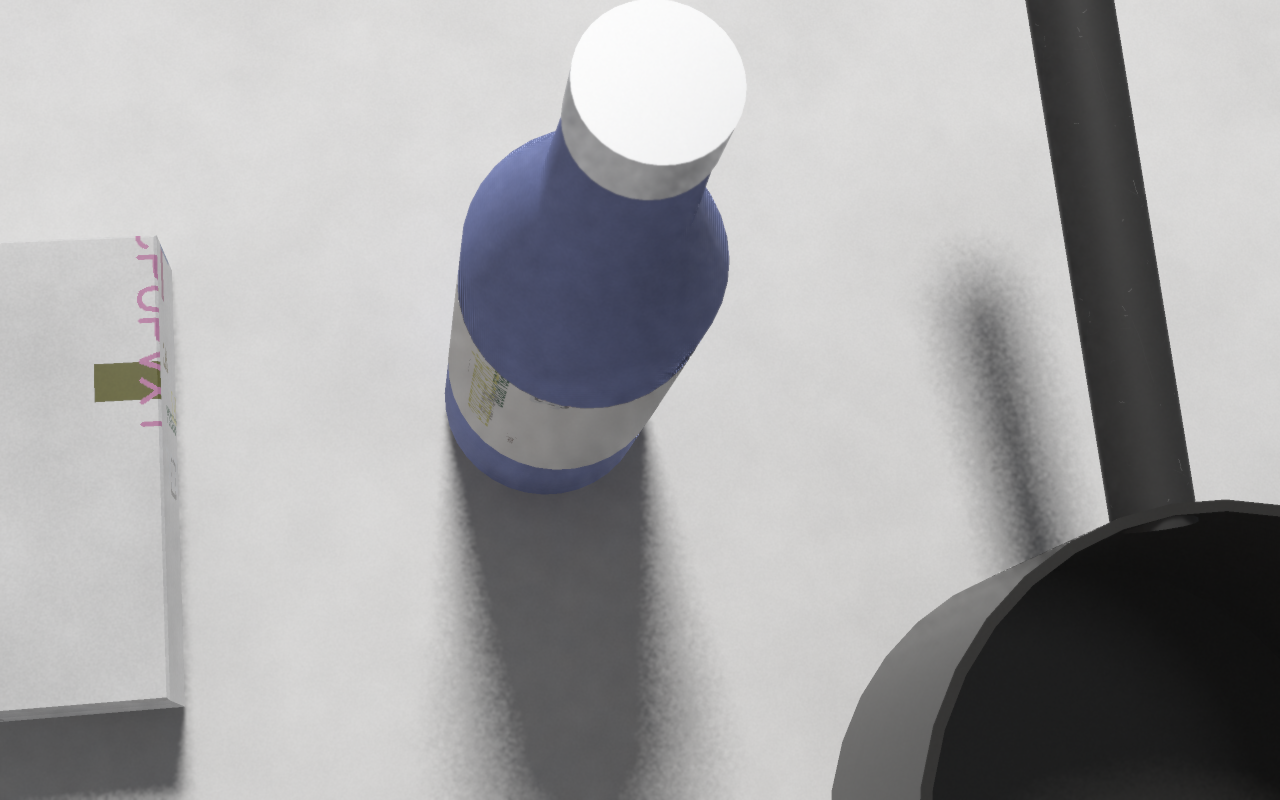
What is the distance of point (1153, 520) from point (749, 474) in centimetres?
13.0

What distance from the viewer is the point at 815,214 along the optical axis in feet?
1.74

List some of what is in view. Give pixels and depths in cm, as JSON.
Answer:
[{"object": "bottle", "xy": [595, 254], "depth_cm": 32.5}]

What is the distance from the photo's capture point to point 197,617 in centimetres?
47.6

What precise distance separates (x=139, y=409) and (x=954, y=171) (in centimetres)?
26.4

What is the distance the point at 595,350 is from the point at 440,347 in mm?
158

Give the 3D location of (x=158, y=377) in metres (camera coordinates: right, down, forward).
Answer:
(-0.131, -0.006, 0.457)

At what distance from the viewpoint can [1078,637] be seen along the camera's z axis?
0.51 metres

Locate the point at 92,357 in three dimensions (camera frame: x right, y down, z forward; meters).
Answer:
(-0.149, -0.012, 0.455)

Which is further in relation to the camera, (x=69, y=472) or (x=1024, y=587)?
(x=69, y=472)

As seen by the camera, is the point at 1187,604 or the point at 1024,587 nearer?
the point at 1024,587

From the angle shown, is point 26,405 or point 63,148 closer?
point 26,405

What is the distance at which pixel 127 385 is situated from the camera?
455 mm

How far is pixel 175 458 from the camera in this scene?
1.574ft

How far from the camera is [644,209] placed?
0.989ft

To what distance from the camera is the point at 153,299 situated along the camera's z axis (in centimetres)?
46.1

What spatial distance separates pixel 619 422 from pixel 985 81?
21.3cm

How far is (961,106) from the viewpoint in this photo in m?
0.55
